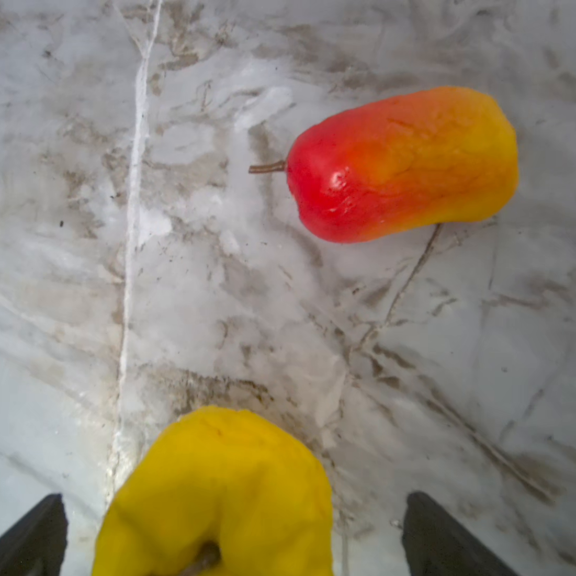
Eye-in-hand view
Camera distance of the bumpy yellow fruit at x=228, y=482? I'd estimate 3.3 inches.
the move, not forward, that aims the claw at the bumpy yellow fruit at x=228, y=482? Jog 0.0 inches left and 0.6 inches up.
